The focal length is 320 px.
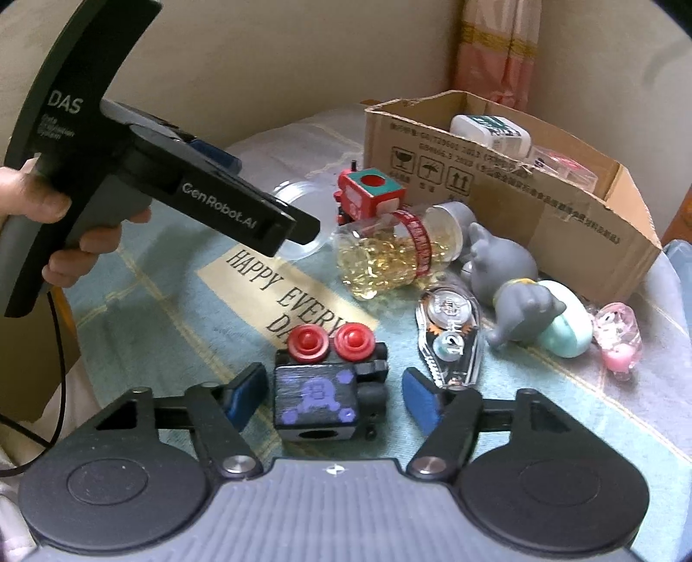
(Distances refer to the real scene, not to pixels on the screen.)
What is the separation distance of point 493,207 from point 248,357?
0.193 meters

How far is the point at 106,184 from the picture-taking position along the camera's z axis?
108 millimetres

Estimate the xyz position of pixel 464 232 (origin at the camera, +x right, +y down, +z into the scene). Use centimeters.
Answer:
(8.1, -4.1, 19.2)

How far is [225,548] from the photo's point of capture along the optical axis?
0.114ft

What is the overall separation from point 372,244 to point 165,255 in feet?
0.507

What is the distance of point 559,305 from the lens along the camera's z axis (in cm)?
14.7

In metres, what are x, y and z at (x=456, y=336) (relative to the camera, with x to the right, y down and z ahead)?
(0.066, 0.022, 0.167)

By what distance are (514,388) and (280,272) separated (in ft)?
0.537

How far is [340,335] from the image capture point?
5.70 inches

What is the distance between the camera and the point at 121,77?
8.95 inches

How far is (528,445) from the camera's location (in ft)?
0.186

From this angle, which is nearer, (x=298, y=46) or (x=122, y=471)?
(x=122, y=471)

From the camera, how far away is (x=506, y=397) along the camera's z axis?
15.5 centimetres

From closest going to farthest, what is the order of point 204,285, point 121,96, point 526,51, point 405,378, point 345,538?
point 345,538, point 405,378, point 204,285, point 121,96, point 526,51

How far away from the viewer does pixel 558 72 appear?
708mm

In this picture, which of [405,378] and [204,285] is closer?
[405,378]

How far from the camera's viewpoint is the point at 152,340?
0.170 meters

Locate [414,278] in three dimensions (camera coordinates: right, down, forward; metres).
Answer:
(0.047, -0.011, 0.189)

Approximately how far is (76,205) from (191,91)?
0.976 ft

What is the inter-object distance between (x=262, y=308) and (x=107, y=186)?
113mm

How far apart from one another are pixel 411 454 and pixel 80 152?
19.5 centimetres

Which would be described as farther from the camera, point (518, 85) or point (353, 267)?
point (518, 85)

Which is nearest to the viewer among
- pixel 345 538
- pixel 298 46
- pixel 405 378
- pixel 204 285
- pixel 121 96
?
pixel 345 538
